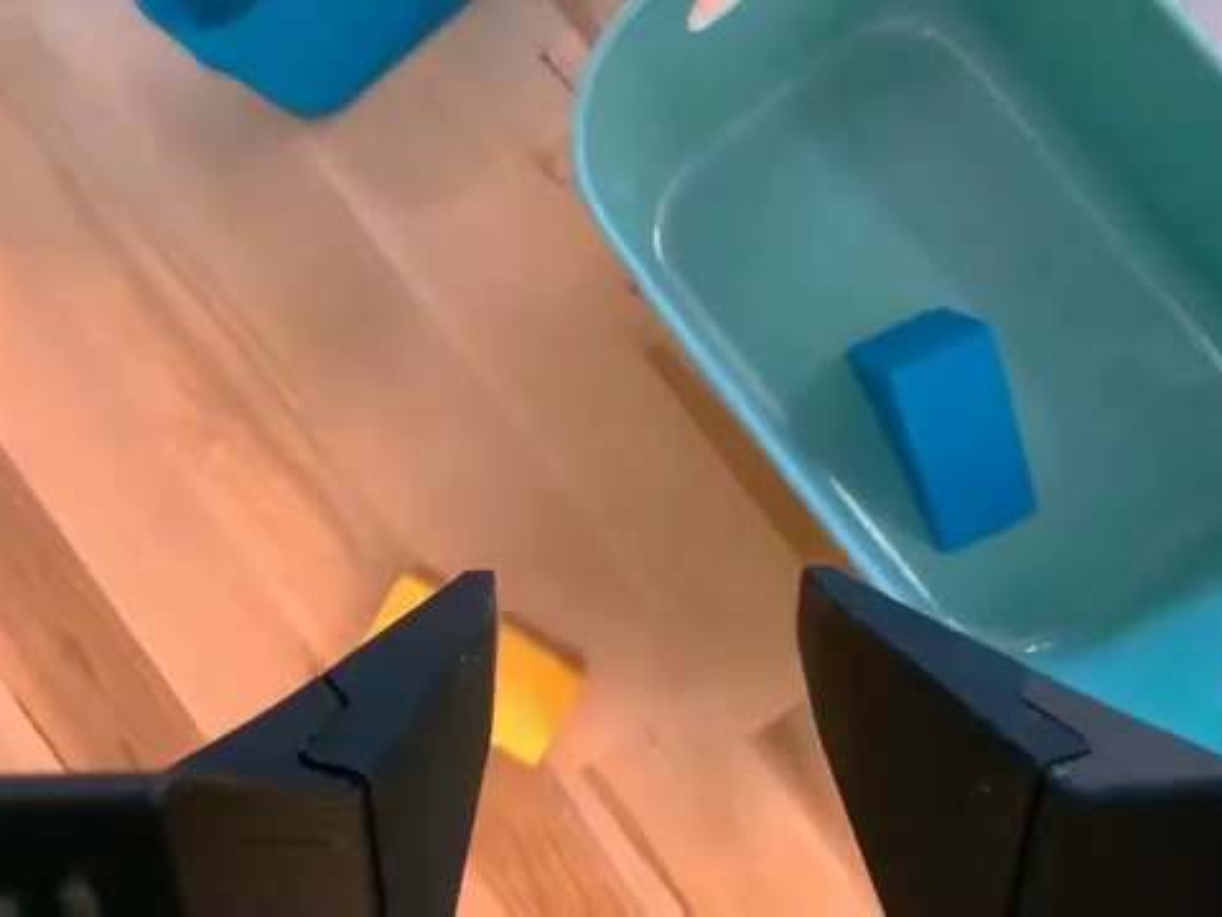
Tell me which way the teal bin @ 1073,230 should move sideways to be centred in the frame. -> left
If the blue block @ 945,424 is your reference, is the teal bin @ 1073,230 up or down in this image? -> up
Please say whether the blue block @ 945,424 is too wide for gripper fingers that open to 76 millimeters. -> no
